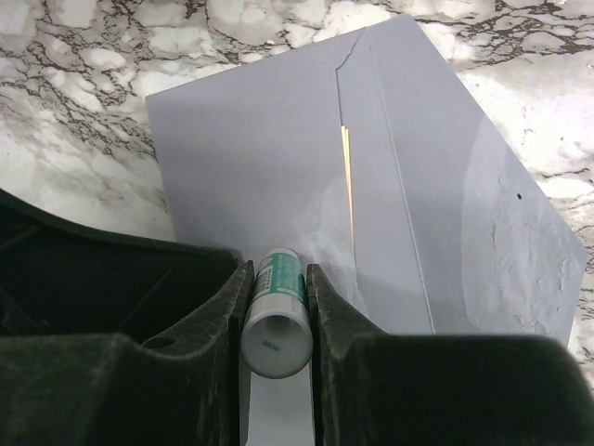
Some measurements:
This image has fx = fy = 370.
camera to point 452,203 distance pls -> 15.6 cm
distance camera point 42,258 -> 10.4 cm
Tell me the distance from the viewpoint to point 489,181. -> 15.3 cm
